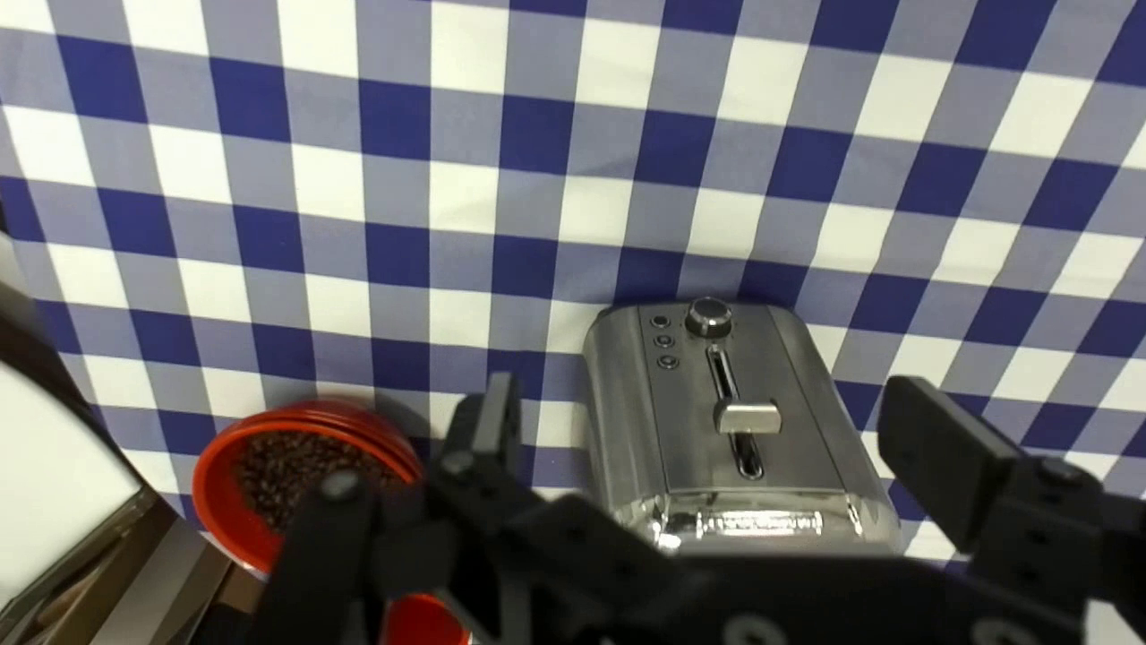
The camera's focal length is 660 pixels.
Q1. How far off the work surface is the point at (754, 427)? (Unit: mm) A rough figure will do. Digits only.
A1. 142

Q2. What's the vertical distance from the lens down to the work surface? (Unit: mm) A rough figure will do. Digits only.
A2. 397

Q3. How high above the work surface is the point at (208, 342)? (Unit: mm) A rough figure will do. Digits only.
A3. 0

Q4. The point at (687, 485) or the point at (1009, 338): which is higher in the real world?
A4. point at (687, 485)

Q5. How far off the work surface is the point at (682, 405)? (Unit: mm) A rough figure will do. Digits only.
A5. 117

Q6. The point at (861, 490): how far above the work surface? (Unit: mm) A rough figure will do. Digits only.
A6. 171

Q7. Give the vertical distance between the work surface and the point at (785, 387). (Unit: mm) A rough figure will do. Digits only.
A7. 102

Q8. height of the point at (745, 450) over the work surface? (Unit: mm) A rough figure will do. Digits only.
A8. 149

